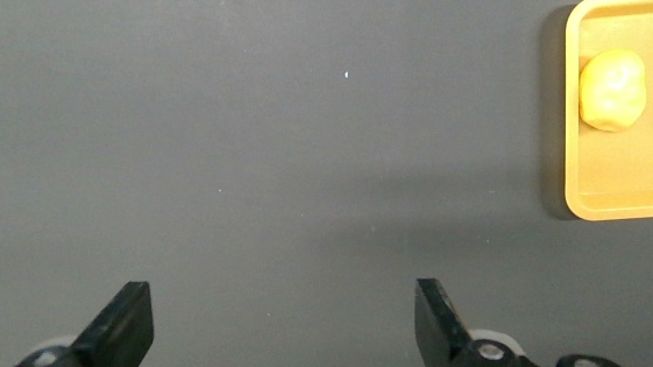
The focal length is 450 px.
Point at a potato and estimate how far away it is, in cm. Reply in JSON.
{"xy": [611, 90], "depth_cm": 48.9}
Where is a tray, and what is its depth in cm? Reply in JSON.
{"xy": [623, 202], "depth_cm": 54.4}
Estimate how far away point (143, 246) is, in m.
0.590
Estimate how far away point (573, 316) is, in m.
0.584
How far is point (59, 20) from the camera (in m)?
0.548
